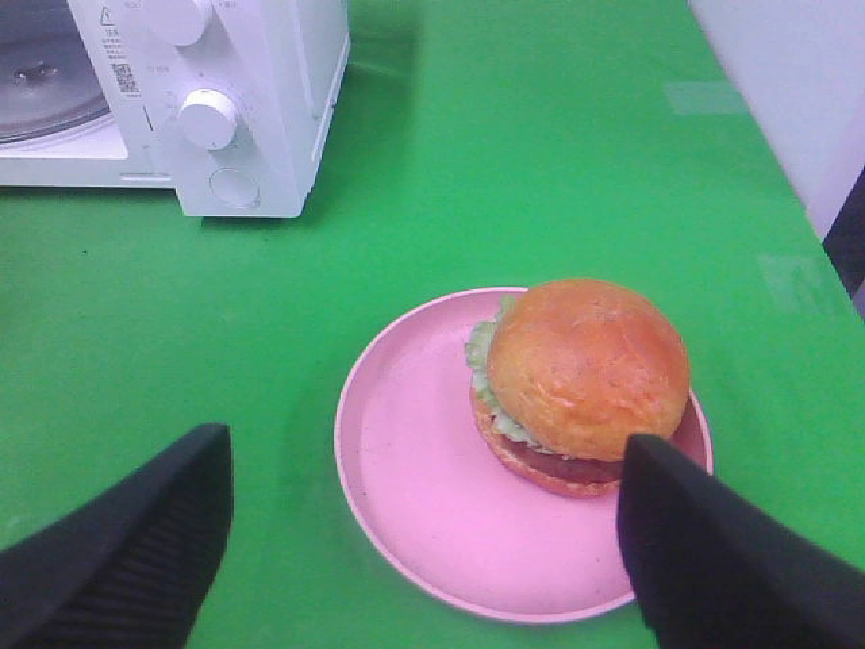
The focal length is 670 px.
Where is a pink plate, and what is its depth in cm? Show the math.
Location: (406, 460)
Opposite edges: (399, 318), (539, 622)
Span in the image = √((539 - 399)² + (622 - 318)²) = 335 px
Real span ≈ 18.9 cm
Distance = focal length · real span / span in the image = 670 · 18.9 / 335 = 37.8 cm
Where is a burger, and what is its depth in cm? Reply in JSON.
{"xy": [584, 383], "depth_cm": 31.7}
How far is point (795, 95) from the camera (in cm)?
57.0
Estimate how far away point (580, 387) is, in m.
0.32
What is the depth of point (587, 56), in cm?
70.7
